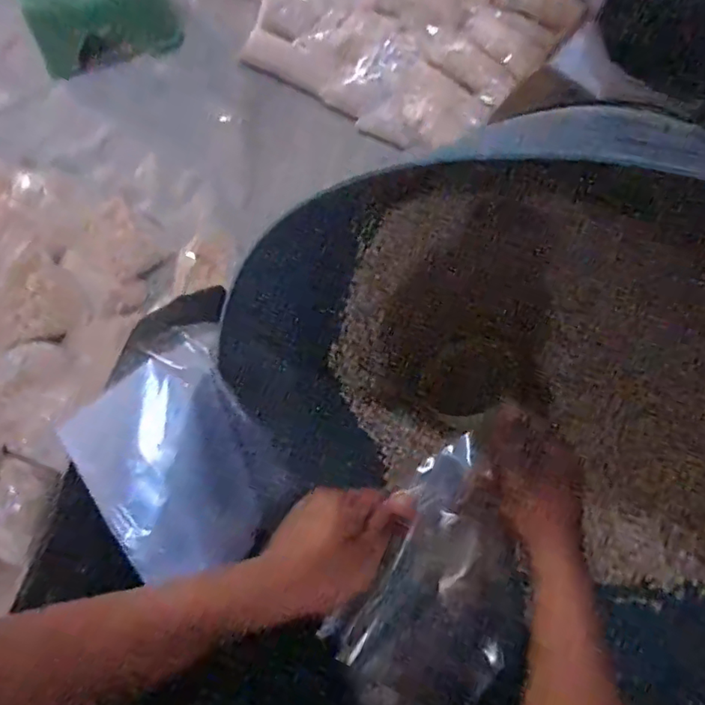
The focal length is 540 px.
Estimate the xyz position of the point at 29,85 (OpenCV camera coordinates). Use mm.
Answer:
(-670, -558, 1140)

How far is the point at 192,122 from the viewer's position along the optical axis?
1.137 meters

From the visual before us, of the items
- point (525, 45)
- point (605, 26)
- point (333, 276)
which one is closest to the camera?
point (333, 276)

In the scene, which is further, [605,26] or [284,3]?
[284,3]

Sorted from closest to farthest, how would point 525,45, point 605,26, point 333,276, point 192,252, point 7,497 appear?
point 333,276, point 605,26, point 7,497, point 192,252, point 525,45

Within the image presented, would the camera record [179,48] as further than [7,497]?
Yes

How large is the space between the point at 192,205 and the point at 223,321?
58.8 centimetres

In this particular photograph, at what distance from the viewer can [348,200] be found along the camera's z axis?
1.703 feet

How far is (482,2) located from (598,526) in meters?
1.090

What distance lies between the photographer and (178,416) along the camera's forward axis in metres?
0.515

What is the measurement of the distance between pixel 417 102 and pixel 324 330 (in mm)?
719

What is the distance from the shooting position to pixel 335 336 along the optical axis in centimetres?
57.1

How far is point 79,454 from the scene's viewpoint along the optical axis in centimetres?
51.0

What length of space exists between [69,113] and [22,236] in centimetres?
36.3

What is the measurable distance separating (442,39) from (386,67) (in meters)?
0.145

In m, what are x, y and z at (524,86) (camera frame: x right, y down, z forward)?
(0.254, -0.394, 0.782)

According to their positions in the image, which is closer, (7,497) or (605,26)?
(605,26)

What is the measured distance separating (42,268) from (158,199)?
0.794 feet

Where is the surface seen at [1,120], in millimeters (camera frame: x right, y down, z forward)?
(-709, -470, 1112)

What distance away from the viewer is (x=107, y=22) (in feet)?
3.754

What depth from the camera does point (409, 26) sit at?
113.6 cm

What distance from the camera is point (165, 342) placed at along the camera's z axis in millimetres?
522

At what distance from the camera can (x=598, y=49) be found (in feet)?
2.537
